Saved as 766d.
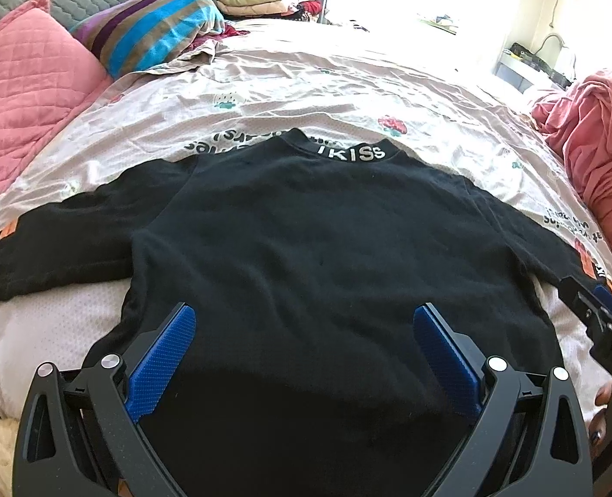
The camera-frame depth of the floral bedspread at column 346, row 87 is forty-nine centimetres.
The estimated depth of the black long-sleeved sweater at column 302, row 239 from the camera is twenty-four centimetres.
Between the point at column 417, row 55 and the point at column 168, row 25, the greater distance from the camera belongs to the point at column 417, row 55.
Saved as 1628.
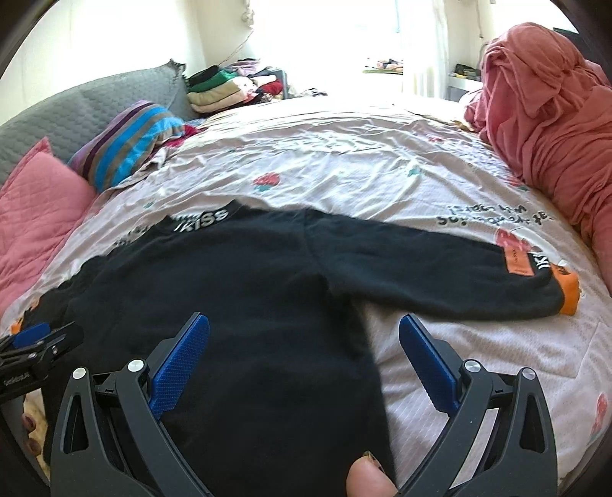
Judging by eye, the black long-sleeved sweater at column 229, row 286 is twenty-five centimetres from the camera.
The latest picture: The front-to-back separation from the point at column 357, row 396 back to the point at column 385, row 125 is forty-eight centimetres.
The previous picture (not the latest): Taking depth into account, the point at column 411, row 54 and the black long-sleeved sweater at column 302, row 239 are one hundred thirty centimetres apart.
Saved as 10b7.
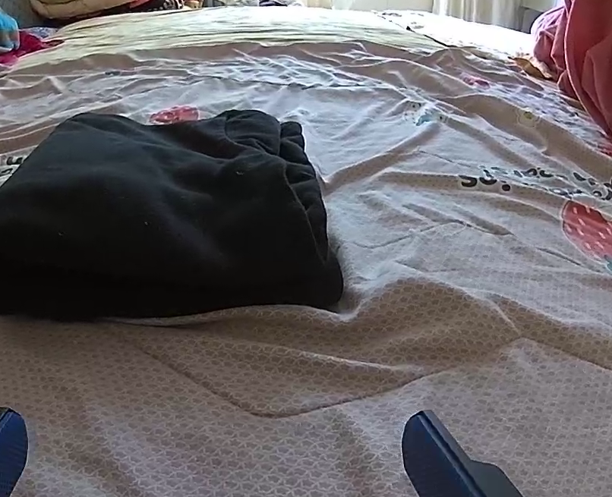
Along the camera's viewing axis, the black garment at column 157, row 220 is twenty-one centimetres out.
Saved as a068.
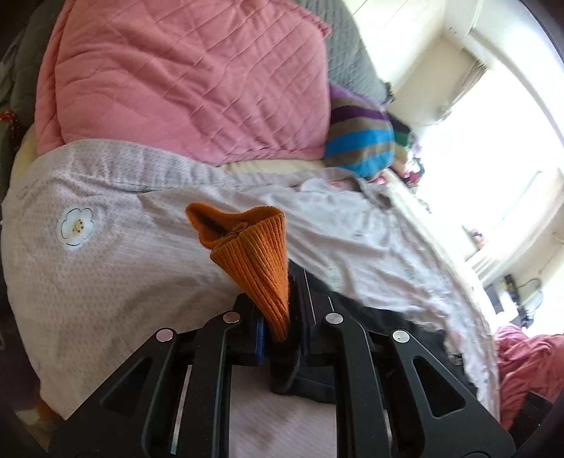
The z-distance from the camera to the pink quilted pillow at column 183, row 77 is twenty centimetres.
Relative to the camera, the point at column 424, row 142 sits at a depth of two hundred twenty-one centimetres.
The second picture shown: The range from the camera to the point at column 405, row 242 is twenty-seven centimetres.
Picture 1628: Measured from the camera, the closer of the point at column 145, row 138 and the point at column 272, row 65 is the point at column 145, row 138.
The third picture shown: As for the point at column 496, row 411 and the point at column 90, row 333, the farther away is the point at column 90, row 333.
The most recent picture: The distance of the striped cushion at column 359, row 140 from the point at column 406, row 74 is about two hundred forty-nine centimetres.
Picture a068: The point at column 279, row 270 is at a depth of eight centimetres.
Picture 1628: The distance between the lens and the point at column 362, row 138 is fifty-seven centimetres.
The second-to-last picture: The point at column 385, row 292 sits twenty-three centimetres from the camera.
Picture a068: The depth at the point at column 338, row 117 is sixty centimetres.
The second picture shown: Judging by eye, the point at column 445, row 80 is one hundred eighty-nine centimetres from the camera.
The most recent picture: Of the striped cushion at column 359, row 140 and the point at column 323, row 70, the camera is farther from the striped cushion at column 359, row 140.
